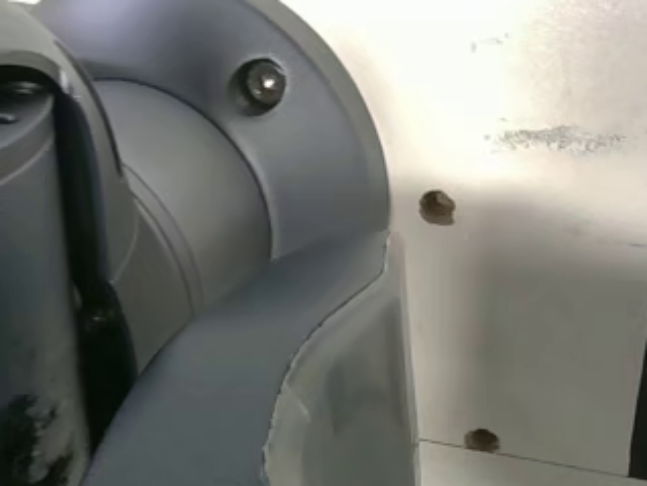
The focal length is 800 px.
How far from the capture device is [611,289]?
183 mm

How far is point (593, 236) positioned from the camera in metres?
0.179

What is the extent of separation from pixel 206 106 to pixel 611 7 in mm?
87

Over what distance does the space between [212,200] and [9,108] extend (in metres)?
0.070

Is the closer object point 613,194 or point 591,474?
point 613,194

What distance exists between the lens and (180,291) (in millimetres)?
151

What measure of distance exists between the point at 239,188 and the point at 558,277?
0.255 ft

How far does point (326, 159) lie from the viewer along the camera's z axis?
0.181 metres

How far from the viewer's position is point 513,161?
0.179 m

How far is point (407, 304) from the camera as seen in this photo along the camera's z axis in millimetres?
203

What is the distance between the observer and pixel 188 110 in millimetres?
177

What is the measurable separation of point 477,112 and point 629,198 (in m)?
0.039

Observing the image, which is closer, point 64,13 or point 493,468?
point 64,13

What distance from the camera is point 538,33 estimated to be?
166 millimetres

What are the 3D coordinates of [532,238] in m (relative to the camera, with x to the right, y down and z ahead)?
(0.049, -0.001, 0.185)

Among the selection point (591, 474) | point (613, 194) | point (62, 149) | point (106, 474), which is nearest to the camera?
point (106, 474)

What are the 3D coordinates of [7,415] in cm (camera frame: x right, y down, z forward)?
(-4.0, 2.2, 10.3)

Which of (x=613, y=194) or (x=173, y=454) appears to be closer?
(x=173, y=454)

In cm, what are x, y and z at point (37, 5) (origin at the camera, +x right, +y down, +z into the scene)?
(-6.6, -5.5, 19.7)

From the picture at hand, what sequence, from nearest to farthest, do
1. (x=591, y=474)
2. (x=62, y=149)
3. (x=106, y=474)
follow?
(x=106, y=474)
(x=62, y=149)
(x=591, y=474)

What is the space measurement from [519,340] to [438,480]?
0.187ft

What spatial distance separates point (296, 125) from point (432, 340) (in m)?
0.069

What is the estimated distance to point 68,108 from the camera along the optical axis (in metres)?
0.106
